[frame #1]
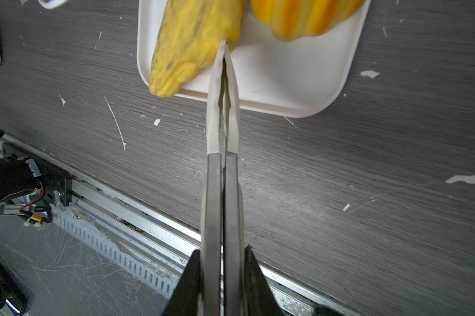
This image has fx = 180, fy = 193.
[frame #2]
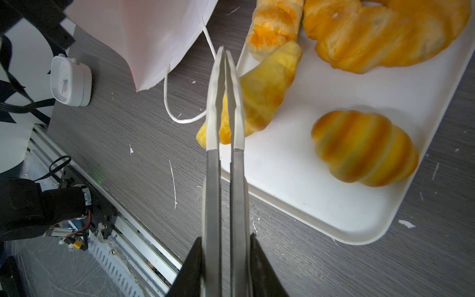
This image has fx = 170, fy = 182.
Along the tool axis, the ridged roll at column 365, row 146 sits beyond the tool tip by 6.9 centimeters.
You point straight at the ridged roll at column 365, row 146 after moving 12.4 centimeters right and 2.4 centimeters up.
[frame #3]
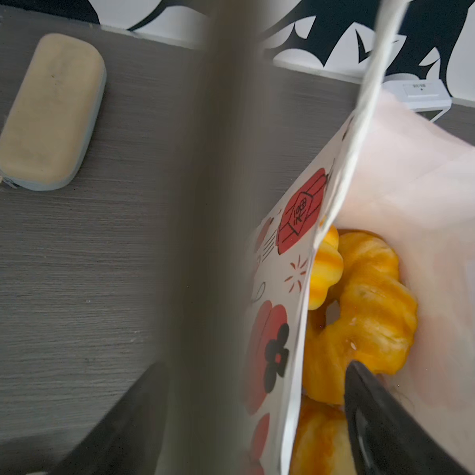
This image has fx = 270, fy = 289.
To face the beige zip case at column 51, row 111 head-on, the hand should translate 22.3 centimeters left and 6.2 centimeters up.
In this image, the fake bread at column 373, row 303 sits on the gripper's right.
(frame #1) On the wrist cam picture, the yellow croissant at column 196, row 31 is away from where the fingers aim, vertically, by 10.4 centimeters up.
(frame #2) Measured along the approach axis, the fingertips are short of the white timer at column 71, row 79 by 31.2 centimeters.
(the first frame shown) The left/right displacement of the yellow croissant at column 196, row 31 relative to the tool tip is 1.8 centimeters left.
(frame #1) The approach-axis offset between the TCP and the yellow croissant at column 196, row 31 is 11.2 centimeters.
